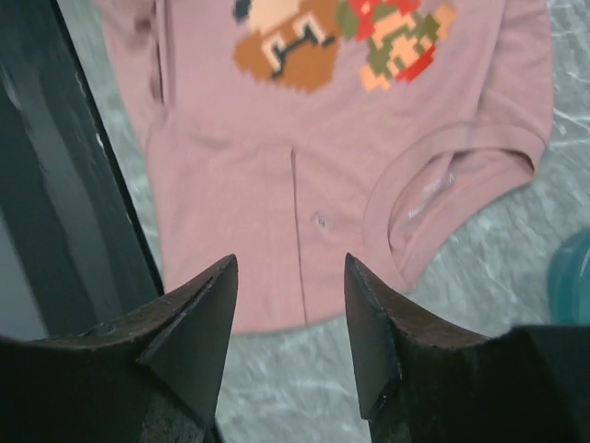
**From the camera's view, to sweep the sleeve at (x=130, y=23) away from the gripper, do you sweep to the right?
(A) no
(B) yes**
A

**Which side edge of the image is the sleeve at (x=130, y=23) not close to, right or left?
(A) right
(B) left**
A

